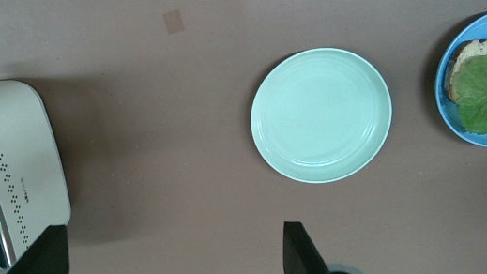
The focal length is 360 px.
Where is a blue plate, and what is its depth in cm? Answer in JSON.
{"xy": [322, 108], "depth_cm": 52.8}
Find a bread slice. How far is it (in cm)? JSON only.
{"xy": [474, 48], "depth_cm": 49.4}
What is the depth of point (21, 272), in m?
0.114
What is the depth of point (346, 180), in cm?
55.8
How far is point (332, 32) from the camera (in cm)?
51.0
